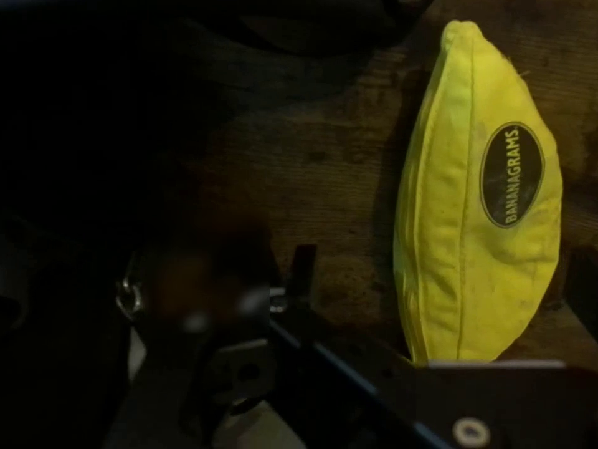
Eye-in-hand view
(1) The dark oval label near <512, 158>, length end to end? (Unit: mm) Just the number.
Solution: 52
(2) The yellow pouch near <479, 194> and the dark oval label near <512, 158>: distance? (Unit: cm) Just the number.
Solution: 2
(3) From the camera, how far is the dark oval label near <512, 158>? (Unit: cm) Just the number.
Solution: 22
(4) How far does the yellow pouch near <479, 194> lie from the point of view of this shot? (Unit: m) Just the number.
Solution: 0.22
